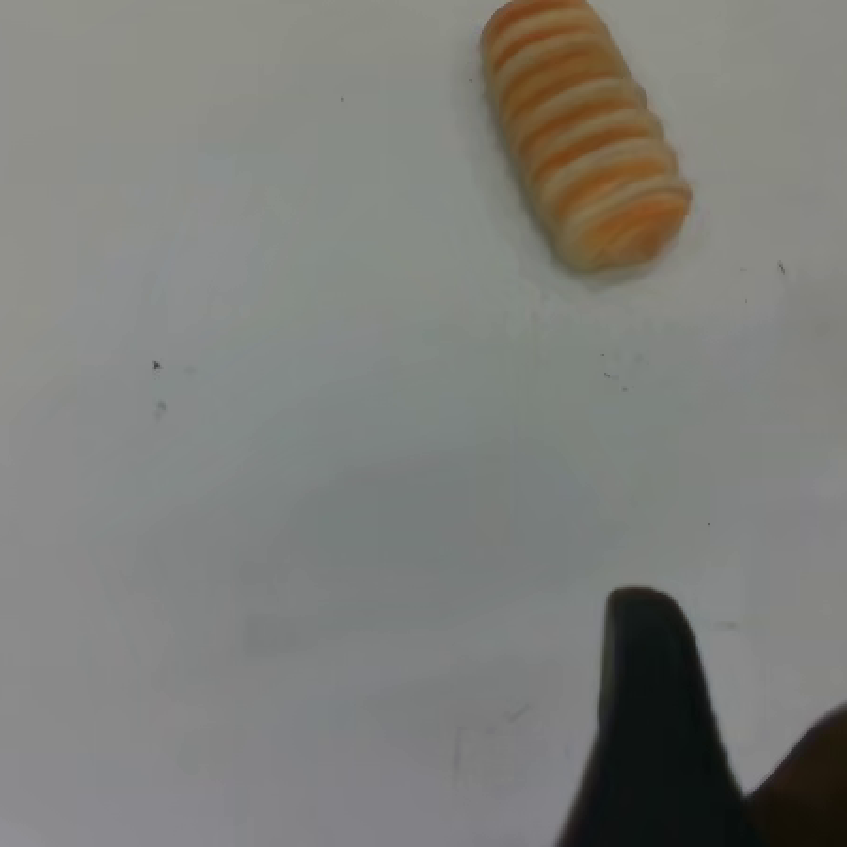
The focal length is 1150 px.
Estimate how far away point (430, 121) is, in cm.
54.9
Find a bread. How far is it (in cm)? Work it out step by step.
Pixel: (608, 189)
Opposite edges: (517, 163), (647, 98)
Apparent size = sqrt((647 - 517)^2 + (163 - 98)^2) = 145 px
True size: about 6.3 cm
Depth = focal length * true size / apparent size = 1150 * 6.3 / 145 = 50.0 cm
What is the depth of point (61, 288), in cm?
51.8
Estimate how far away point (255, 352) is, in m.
0.496
